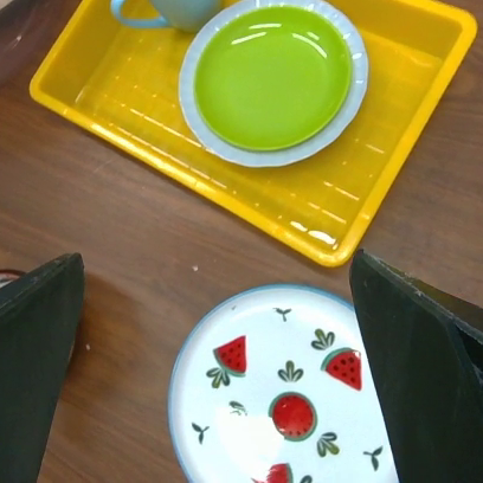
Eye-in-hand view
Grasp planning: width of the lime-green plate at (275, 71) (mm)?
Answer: 150 millimetres
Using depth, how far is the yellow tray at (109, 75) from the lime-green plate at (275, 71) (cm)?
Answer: 20 centimetres
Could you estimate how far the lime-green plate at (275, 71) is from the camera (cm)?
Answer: 45 centimetres
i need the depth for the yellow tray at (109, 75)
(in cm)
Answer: 54 centimetres
